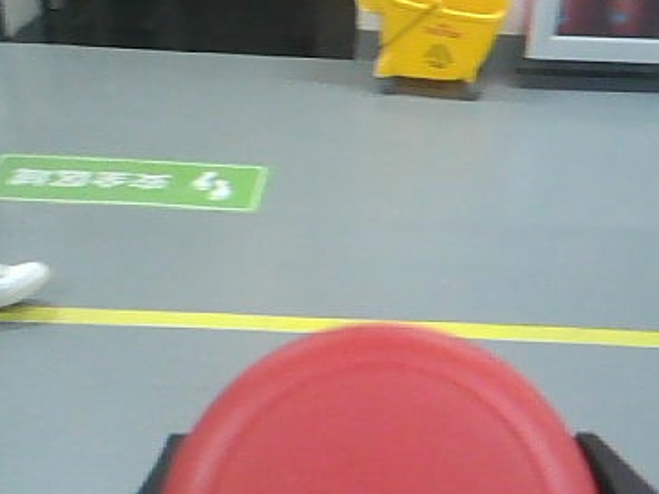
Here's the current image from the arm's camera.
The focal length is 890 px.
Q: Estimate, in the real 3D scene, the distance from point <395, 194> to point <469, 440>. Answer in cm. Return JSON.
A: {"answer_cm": 237.4}
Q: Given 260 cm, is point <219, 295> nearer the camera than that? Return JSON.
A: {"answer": true}
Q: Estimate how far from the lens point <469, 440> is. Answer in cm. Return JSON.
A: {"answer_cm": 8.3}
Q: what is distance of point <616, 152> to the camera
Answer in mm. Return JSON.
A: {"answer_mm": 2688}
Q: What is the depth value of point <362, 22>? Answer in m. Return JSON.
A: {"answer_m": 3.277}
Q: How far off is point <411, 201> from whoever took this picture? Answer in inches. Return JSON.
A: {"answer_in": 94.7}
